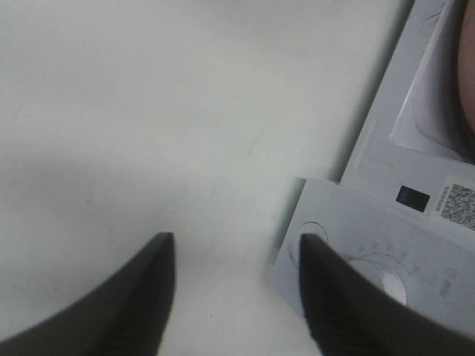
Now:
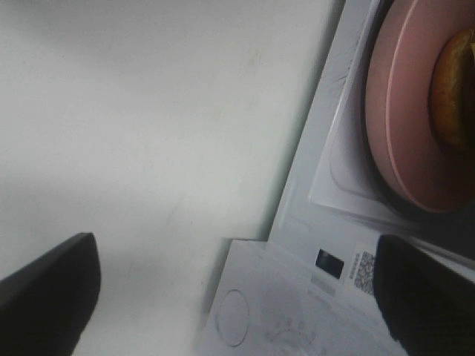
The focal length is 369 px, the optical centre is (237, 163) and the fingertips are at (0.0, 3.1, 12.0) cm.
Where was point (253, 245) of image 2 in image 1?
[330, 182]
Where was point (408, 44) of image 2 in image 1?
out of view
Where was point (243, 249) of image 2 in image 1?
[319, 185]
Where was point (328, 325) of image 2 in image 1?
[420, 246]
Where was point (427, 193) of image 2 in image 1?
out of view
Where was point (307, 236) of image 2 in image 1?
[387, 174]
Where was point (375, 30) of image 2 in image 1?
out of view
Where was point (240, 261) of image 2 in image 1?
[315, 196]
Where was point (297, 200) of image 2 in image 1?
[377, 142]
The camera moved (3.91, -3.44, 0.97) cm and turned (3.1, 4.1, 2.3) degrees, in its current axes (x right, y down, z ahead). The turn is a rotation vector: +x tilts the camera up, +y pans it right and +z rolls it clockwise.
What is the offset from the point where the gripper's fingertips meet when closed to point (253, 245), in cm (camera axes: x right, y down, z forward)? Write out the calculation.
Match in image 1: (330, 182)
Lens distortion: small
Corrected for the turn = (330, 182) rotated by (-3.1, -4.1, -2.3) degrees = (304, 198)
Disparity in x = 304 - 253 = 51 px
Pixels from centre = 304 - 237 = 67 px
Depth = (focal length * move right - pixels from centre * move ahead) / disparity = (369 * 3.91 - 67 * 0.97) / 51 = (1442.79 - 64.99) / 51 = 1377.8 / 51 = 27.0 cm
Right of the camera = (x - centre x) * depth / focal length = (253 - 237) * 27.0 / 369 = 1.2 cm
Down from the camera = (y - centre y) * depth / focal length = (245 - 163) * 27.0 / 369 = 6.0 cm
Offset = (right, down, depth) - fingertips = (1.2, 6.0, 27.0) - (0.0, 3.1, 12.0) = (1.2, 2.9, 15.0) cm
Between the fingers? no
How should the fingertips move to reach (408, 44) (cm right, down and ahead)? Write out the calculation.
Match in image 1: out of view, so can't triangulate
Estimated depth: about 28.7 cm
Right of the camera: about 13.1 cm
Down from the camera: about -9.2 cm
Offset = (right, down, depth) - fingertips = (13.1, -9.2, 28.7) - (0.0, 3.1, 12.0) = (13.1, -12.3, 16.7) cm
Between the fingers? no
